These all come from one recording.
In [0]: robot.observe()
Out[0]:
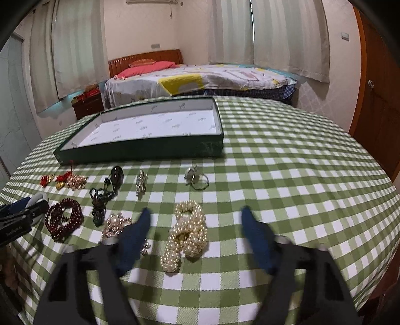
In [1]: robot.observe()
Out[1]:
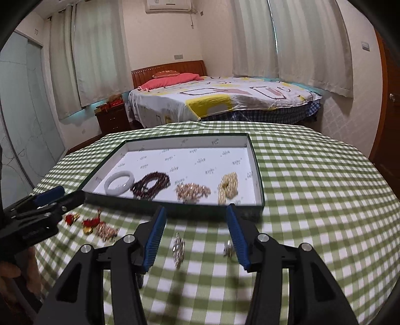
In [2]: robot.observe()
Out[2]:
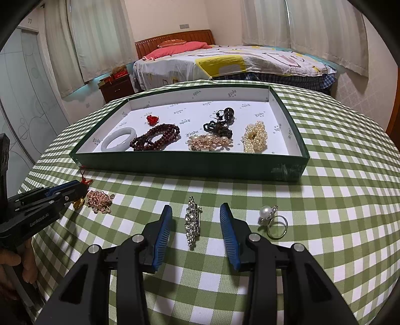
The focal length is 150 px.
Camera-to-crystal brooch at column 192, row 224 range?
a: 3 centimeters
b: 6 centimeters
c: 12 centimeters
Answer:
c: 12 centimeters
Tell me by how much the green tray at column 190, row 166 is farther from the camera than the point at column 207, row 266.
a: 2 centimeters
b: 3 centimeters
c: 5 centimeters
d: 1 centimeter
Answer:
c: 5 centimeters
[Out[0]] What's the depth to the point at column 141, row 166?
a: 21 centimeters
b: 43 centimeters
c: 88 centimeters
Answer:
a: 21 centimeters
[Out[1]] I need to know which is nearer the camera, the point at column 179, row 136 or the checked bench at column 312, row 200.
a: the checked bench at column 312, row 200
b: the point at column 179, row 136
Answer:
a: the checked bench at column 312, row 200
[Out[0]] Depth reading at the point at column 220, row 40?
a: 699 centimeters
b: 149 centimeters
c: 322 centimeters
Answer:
b: 149 centimeters
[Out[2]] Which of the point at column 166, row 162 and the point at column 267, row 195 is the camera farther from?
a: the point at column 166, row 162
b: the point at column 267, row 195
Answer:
a: the point at column 166, row 162
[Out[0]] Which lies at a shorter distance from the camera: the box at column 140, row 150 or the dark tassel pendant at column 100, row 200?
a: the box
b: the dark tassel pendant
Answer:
b: the dark tassel pendant
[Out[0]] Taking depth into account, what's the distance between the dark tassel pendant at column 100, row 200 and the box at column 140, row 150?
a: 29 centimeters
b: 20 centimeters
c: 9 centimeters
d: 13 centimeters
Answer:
c: 9 centimeters
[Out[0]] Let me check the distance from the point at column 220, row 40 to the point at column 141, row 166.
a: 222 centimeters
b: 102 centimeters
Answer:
a: 222 centimeters
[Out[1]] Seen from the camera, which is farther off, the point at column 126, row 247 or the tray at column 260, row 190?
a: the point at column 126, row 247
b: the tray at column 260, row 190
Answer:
b: the tray at column 260, row 190
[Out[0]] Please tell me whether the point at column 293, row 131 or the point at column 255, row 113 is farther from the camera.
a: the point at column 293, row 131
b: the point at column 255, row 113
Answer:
b: the point at column 255, row 113
